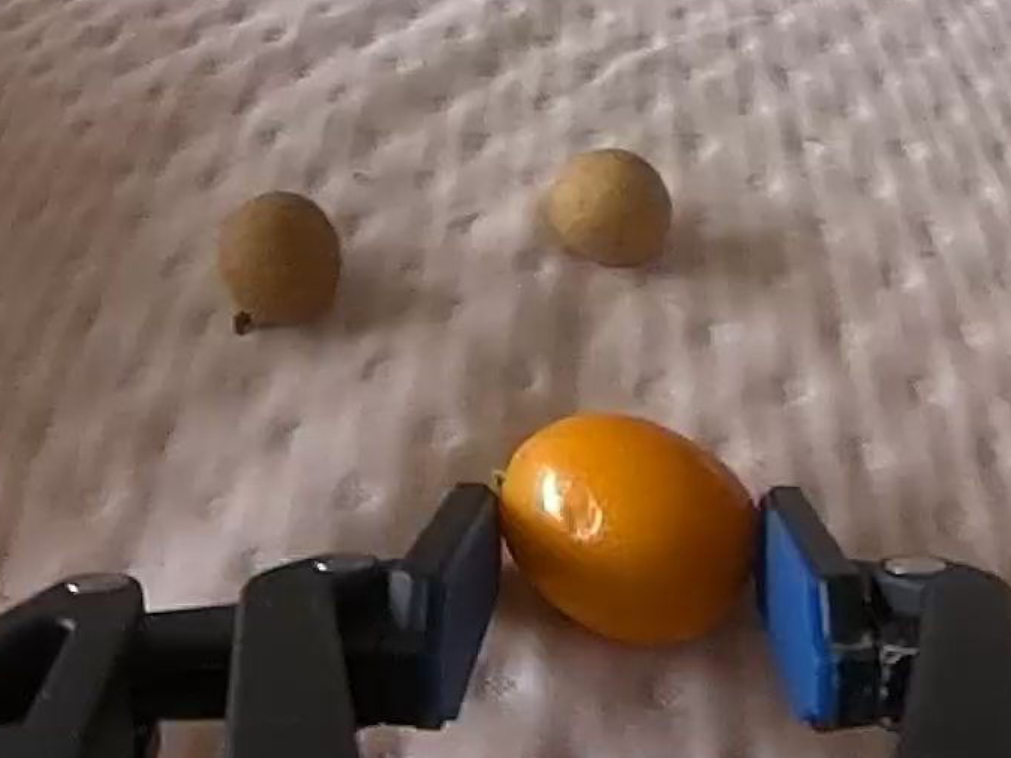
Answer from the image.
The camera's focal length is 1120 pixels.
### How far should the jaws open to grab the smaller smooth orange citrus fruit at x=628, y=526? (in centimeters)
3.6 centimeters

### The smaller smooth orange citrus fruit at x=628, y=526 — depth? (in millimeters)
142 millimeters

